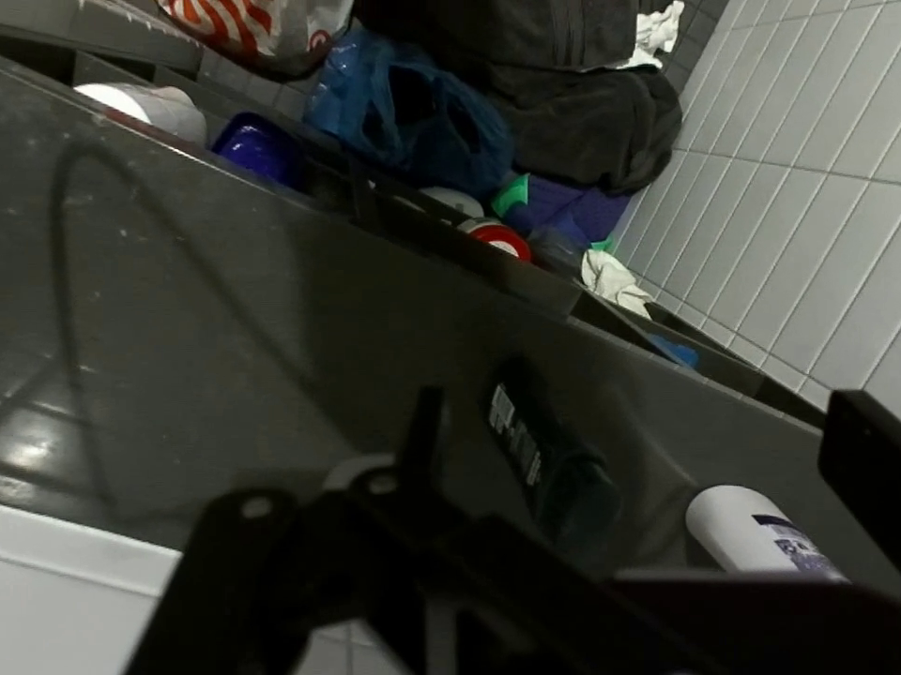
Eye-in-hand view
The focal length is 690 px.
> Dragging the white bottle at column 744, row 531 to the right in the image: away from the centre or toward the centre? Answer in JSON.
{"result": "away from the centre"}
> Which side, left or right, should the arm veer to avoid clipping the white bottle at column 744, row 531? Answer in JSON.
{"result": "left"}
